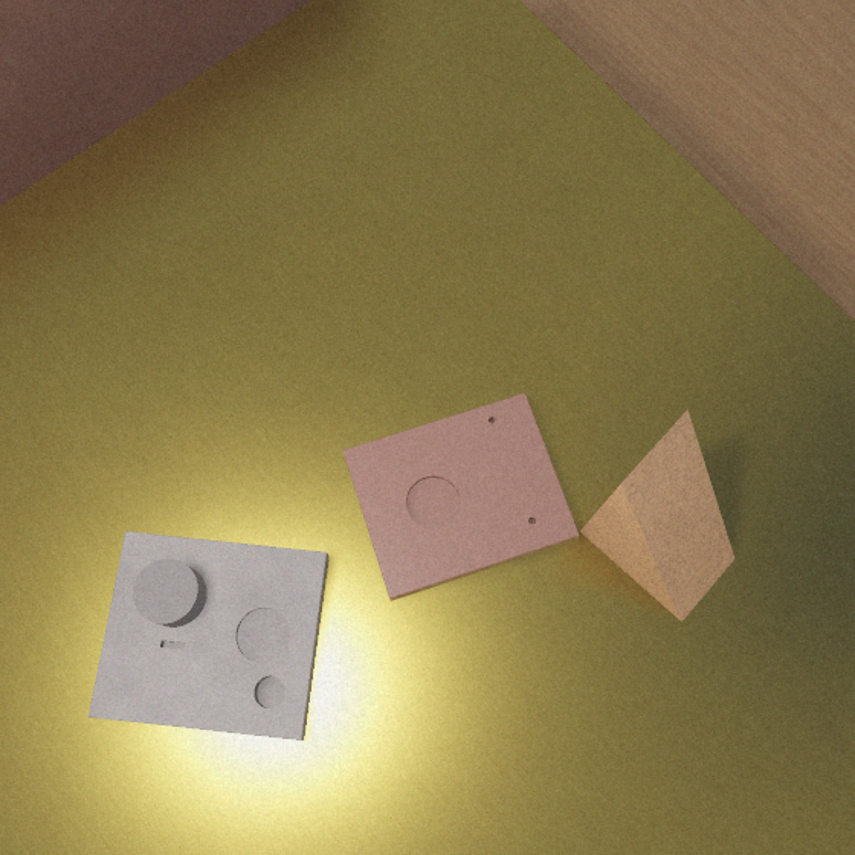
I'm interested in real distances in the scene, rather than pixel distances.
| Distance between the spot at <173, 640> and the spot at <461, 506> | 0.203 m |
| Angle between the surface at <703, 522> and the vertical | 32° |
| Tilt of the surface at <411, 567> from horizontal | 0° |
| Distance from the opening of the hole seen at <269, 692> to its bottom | 0.011 m |
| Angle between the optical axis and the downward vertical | 17° |
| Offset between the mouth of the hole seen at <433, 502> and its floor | 0.006 m |
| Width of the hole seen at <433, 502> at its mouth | 0.036 m |
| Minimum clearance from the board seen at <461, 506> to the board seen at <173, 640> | 0.030 m |
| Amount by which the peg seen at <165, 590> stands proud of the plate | 0.025 m |
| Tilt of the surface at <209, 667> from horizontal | 0° |
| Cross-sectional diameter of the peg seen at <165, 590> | 0.040 m |
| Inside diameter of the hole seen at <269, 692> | 0.020 m |
